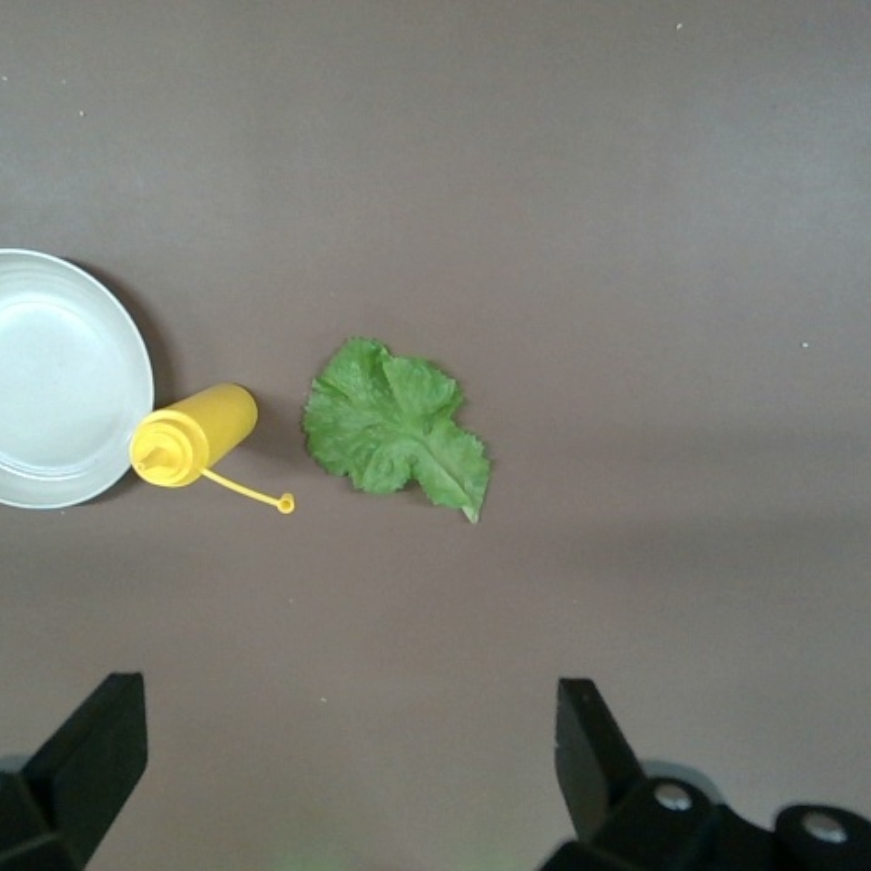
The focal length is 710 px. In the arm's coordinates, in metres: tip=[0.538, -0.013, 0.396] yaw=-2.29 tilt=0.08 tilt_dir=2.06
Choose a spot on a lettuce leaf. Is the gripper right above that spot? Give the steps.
Lettuce leaf: pixel (381, 427)
Going straight down, the gripper lands at: (399, 421)
Offset right in the image ~ -0.014 m
Offset up in the image ~ -0.004 m
Image right, in the arm's axes = (cos(yaw), sin(yaw)) = (cos(-2.29), sin(-2.29)) = (-0.659, -0.752)
Image up, in the arm's axes = (-sin(yaw), cos(yaw)) = (0.752, -0.659)
Move = offset right * image right + offset up * image up = -0.014 * (-0.659, -0.752) + (-0.004) * (0.752, -0.659) = (0.006, 0.013) m
Goal = tip + move = (0.538, -0.013) + (0.006, 0.013) = (0.544, 0.000) m
Length of the move = sqrt(0.006**2 + 0.013**2) = 0.014 m
Lined up (within 0.02 m)? 0.014 < 0.02, so yes
